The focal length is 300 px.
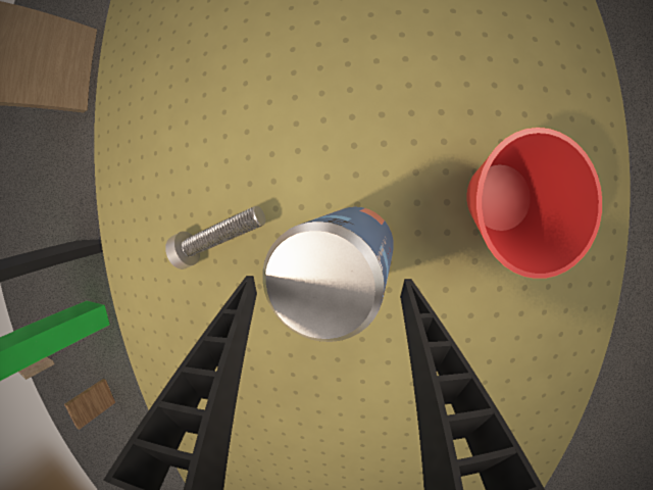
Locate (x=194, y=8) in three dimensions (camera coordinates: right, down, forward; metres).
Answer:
(-0.159, -0.284, 0.261)

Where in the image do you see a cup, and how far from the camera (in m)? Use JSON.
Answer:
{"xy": [537, 202], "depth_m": 0.205}

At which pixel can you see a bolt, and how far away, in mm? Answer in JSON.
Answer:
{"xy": [211, 237], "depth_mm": 274}

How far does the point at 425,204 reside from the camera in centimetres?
24.5

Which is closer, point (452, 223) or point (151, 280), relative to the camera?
point (452, 223)

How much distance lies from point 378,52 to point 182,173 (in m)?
0.236

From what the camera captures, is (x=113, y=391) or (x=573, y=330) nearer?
(x=573, y=330)

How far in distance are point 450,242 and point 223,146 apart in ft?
0.770

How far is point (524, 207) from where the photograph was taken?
8.62 inches

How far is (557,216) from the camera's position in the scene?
175 millimetres

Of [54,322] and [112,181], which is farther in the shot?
[54,322]

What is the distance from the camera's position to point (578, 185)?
14.7cm

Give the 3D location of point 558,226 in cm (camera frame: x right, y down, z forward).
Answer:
(16.5, -1.3, 17.1)

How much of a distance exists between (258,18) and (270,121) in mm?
121

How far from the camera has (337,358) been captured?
29.5 centimetres

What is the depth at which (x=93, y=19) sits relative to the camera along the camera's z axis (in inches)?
43.32

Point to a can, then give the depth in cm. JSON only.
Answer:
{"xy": [330, 274], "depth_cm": 14.8}

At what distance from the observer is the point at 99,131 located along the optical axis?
1.083 feet

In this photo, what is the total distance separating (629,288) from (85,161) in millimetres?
2596

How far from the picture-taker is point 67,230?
4.594 feet
